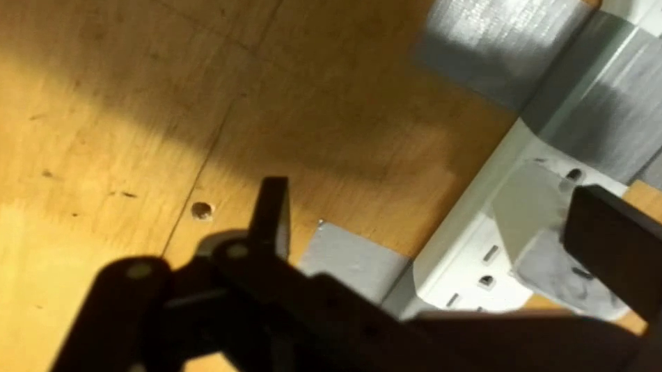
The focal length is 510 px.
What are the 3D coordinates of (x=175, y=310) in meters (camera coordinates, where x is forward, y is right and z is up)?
(0.103, -0.031, -0.025)

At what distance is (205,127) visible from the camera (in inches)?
8.62

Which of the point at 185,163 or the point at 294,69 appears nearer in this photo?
the point at 294,69

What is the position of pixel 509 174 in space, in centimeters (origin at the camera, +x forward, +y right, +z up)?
(19.1, 6.8, 0.5)

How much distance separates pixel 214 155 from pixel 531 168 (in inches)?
5.15

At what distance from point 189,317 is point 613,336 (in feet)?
0.269

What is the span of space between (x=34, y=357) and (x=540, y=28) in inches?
12.04

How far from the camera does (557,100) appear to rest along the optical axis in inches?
7.16

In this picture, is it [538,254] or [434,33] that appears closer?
[538,254]

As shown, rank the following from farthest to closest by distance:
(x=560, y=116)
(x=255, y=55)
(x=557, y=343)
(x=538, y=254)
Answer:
(x=255, y=55) > (x=560, y=116) > (x=538, y=254) > (x=557, y=343)

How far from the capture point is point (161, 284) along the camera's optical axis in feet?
0.333

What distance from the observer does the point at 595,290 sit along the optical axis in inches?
6.17

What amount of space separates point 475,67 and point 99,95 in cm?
15.4

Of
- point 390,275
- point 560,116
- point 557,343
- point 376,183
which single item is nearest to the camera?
point 557,343

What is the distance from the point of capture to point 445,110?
0.207m

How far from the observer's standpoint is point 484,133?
21.0cm

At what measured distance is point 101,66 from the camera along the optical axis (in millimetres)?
210

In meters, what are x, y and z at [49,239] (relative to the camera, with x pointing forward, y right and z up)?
(0.253, -0.136, -0.026)

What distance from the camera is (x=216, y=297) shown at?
112 millimetres

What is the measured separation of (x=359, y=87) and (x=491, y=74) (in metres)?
0.052

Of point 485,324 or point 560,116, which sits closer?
point 485,324

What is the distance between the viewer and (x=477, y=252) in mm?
207
